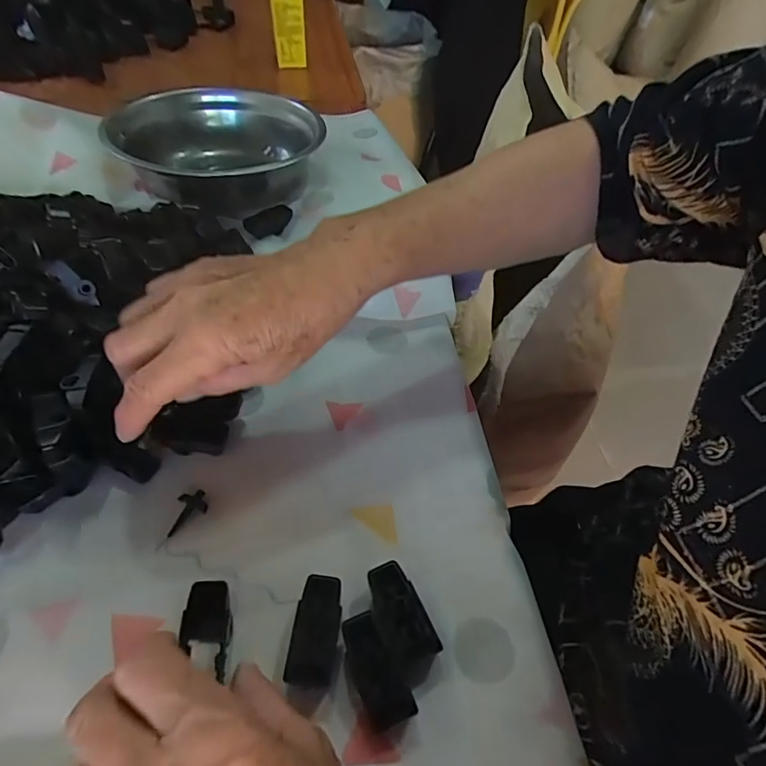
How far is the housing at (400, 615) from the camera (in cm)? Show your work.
Edge pixels: (370, 570), (425, 678)
Actual size ≈ 6.4 cm
Size in pixels = √((425 − 370)² + (678 − 570)²) = 121 px
Focal length ≈ 490 px
Distance from the camera = focal length × actual size / size in pixels = 490 × 6.4 / 121 = 25.9 cm
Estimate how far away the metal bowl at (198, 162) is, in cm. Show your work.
Edge pixels: (99, 126), (307, 168)
Actual size ≈ 22.0 cm
Size in pixels = √((307 − 99)² + (168 − 126)²) = 212 px
Distance from the camera = focal length × actual size / size in pixels = 490 × 22.0 / 212 = 50.8 cm
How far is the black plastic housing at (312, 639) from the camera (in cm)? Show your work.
Edge pixels: (327, 576), (305, 689)
Actual size ≈ 5.9 cm
Size in pixels = √((327 − 305)² + (689 − 576)²) = 115 px
Distance from the camera = focal length × actual size / size in pixels = 490 × 5.9 / 115 = 25.1 cm
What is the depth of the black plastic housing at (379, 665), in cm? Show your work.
Edge pixels: (347, 620), (399, 724)
Actual size ≈ 5.8 cm
Size in pixels = √((399 − 347)² + (724 − 620)²) = 116 px
Distance from the camera = focal length × actual size / size in pixels = 490 × 5.8 / 116 = 24.5 cm
